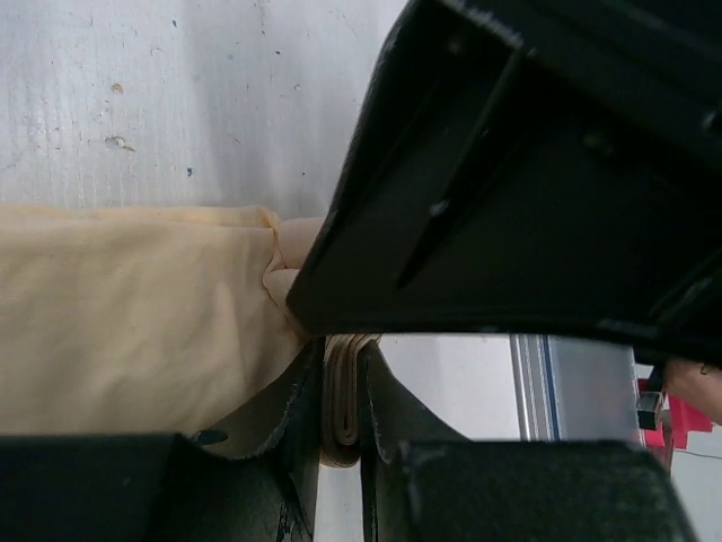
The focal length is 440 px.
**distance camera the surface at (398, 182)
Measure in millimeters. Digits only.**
92

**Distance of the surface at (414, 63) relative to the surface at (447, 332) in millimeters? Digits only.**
51

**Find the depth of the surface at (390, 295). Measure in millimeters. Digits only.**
94

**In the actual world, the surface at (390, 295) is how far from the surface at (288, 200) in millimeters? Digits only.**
78

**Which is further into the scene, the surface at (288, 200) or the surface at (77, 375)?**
surface at (288, 200)

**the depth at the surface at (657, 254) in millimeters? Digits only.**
64

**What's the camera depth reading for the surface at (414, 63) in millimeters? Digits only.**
80

